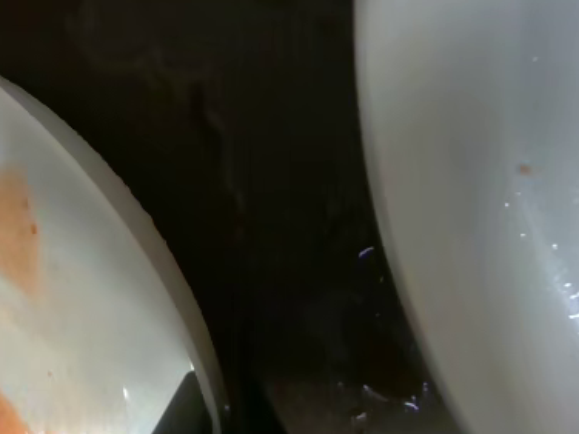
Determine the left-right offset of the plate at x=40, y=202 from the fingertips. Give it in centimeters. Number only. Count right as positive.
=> -3.9
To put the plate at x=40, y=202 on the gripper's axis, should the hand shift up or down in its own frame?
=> up
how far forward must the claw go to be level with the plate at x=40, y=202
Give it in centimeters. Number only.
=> 2.7
